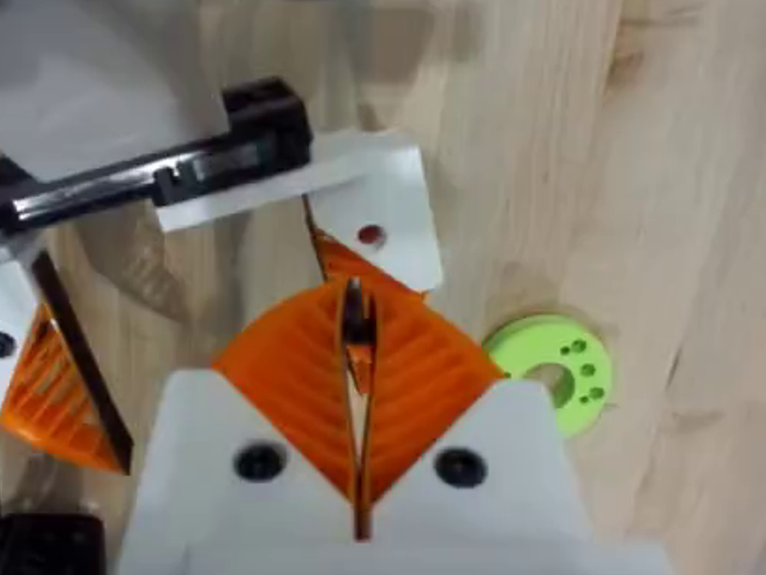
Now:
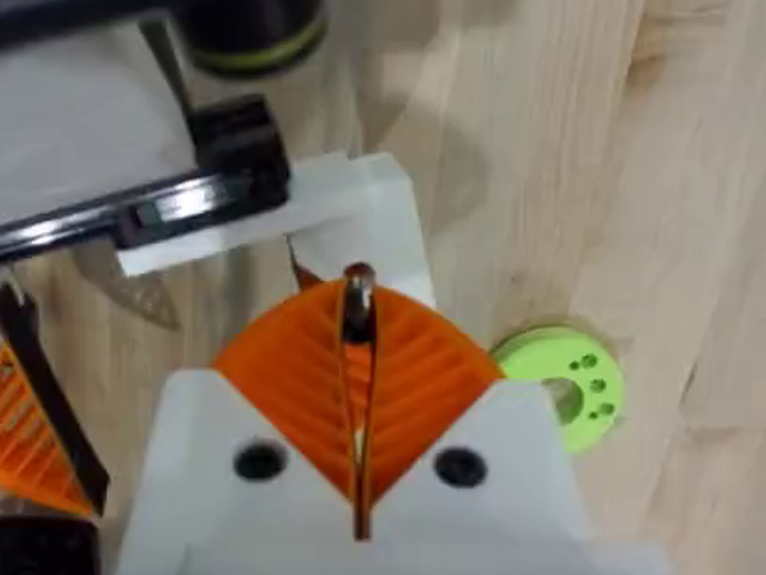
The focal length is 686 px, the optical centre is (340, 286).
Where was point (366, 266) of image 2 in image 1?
[377, 236]
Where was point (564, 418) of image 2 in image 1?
[557, 403]
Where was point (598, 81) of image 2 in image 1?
[581, 80]
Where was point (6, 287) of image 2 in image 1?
[44, 253]
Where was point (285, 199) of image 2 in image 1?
[308, 160]
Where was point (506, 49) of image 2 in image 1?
[496, 50]
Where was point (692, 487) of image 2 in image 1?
[680, 472]
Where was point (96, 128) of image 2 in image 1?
[159, 76]
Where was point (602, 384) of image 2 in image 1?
[591, 369]
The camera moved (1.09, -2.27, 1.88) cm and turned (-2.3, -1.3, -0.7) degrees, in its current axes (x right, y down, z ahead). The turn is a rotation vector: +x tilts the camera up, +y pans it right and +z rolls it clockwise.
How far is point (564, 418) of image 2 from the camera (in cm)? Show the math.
In image 1: (557, 403)
Lens distortion: small
Corrected for the turn = (557, 403) rotated by (2.3, 1.3, 0.7) degrees = (572, 378)
Shift in y = 378 - 418 = -40 px
Pixels from centre = 378 - 286 = 92 px
Depth = (focal length * move down - pixels from centre * move ahead) / shift = (686 * (-2.27) - 92 * 1.88) / (-40) = (-1557.22 - 172.96) / (-40) = -1730.18 / (-40) = 43.3 cm
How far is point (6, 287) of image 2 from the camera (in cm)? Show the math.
In image 1: (44, 253)
Lens distortion: small
Corrected for the turn = (44, 253) rotated by (2.3, 1.3, 0.7) degrees = (62, 222)
Shift in y = 222 - 287 = -65 px
Pixels from centre = 222 - 286 = -64 px
Depth = (focal length * move down - pixels from centre * move ahead) / shift = (686 * (-2.27) - (-64) * 1.88) / (-65) = (-1557.22 - (-120.32)) / (-65) = -1436.9 / (-65) = 22.1 cm
